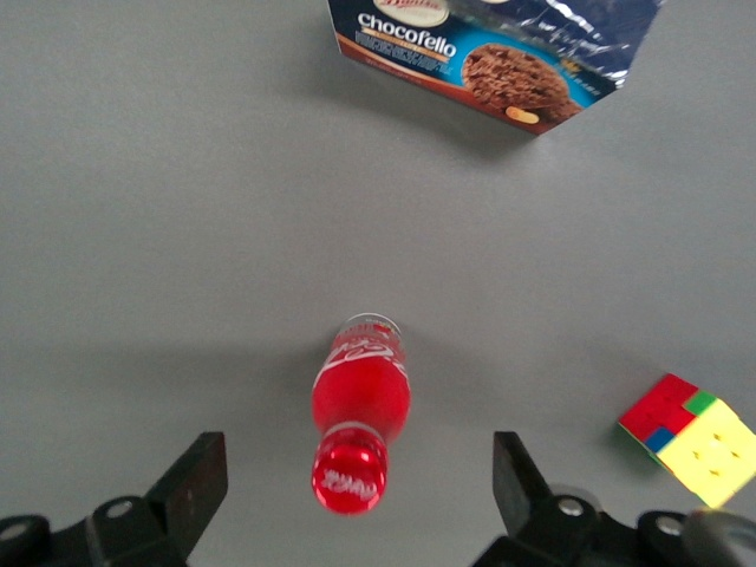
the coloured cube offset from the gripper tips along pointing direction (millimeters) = 139
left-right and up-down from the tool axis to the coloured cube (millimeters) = right 214, then down 69
